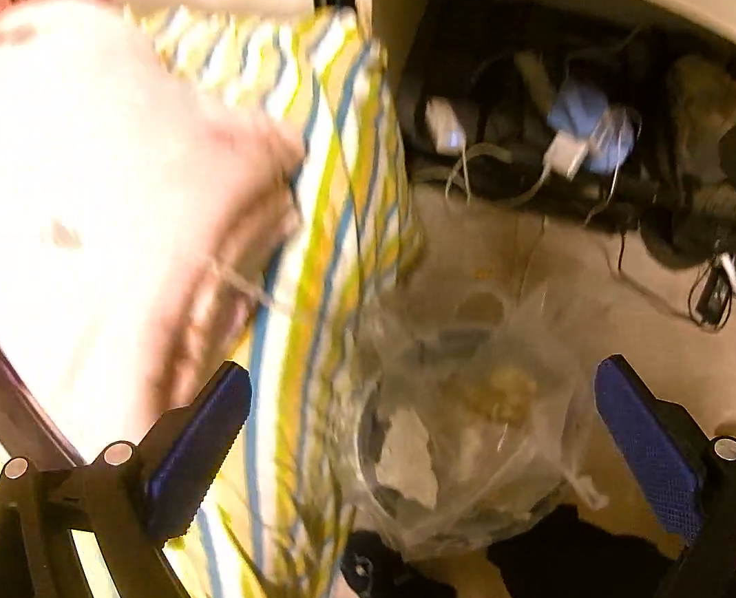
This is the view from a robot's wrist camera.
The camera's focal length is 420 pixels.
* **the striped yellow-and-blue bedsheet at column 323, row 210 camera depth:** 36.2 cm
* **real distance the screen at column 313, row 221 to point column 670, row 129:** not in view
